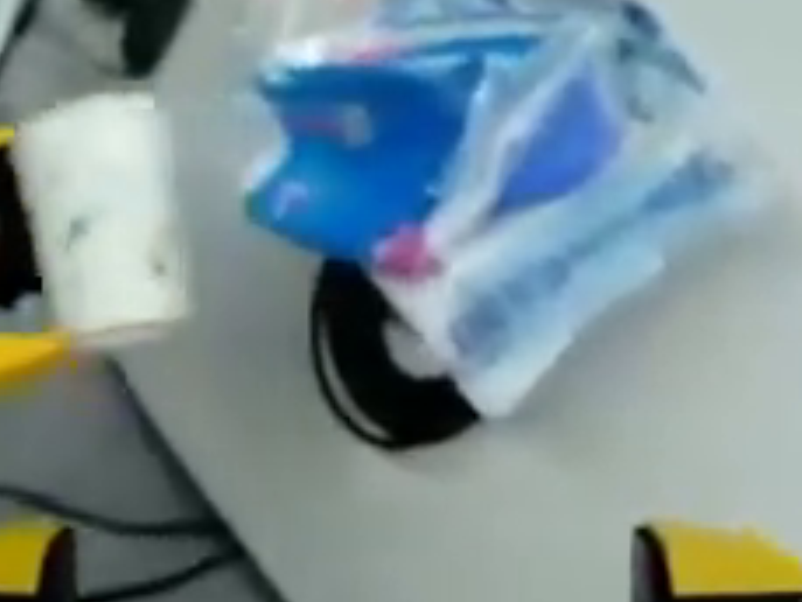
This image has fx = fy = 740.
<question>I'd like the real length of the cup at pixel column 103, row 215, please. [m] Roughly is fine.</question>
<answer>0.09</answer>
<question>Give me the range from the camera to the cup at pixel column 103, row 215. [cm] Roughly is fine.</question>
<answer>25</answer>
